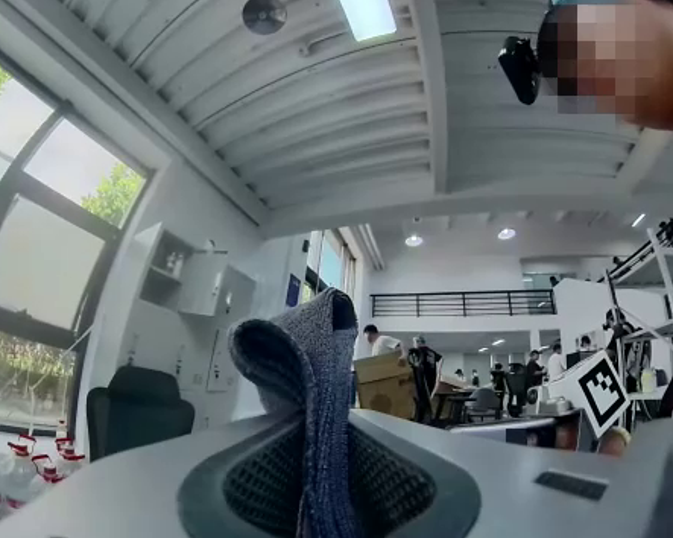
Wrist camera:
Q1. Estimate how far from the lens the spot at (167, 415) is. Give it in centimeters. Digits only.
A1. 85.3

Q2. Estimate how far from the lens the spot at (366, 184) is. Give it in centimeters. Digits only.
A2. 228.4

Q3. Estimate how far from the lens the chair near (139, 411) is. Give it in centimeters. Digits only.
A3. 76.4

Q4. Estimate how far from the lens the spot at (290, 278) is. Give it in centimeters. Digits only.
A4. 331.7

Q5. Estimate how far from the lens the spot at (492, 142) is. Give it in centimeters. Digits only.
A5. 164.1

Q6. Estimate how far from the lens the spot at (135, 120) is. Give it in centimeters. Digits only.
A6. 126.7

